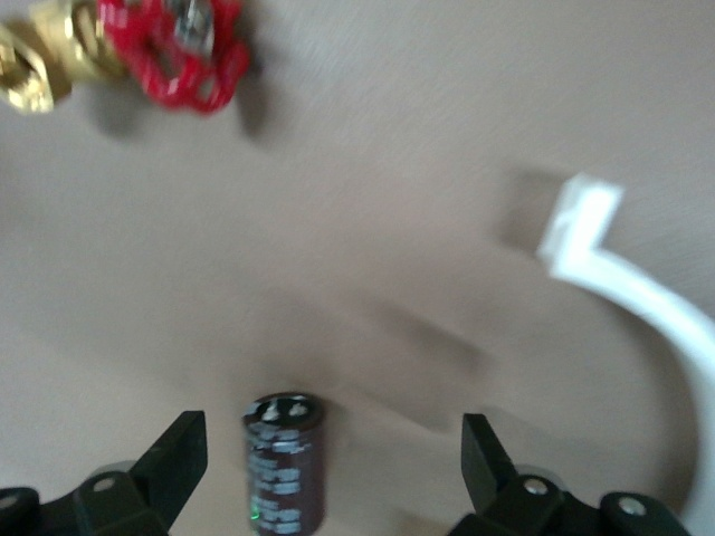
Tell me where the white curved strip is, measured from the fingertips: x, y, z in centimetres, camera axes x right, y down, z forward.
(6.7, -6.6, -4.9)
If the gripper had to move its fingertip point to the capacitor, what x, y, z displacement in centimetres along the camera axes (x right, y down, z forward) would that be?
(-1.7, -0.9, -1.2)
